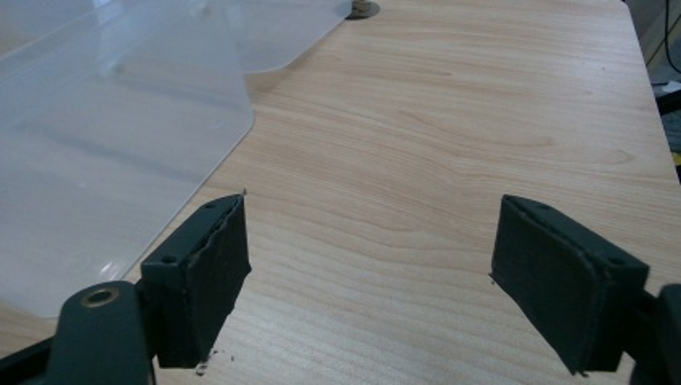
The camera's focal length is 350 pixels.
Input: The point at (269, 334) is how far from the camera?
Output: From the lens, the point at (269, 334) is about 0.15 meters away.
Input: The point at (196, 140) is how far from the camera?
Output: From the lens, the point at (196, 140) is about 0.20 meters away.
Input: The point at (420, 151) is how far from the camera?
Output: From the lens, the point at (420, 151) is about 0.22 meters away.
Input: The point at (566, 106) is how far from the camera?
Output: From the lens, the point at (566, 106) is about 0.24 meters away.
Input: The point at (521, 146) is how far from the camera?
Output: From the lens, the point at (521, 146) is about 0.22 meters away.
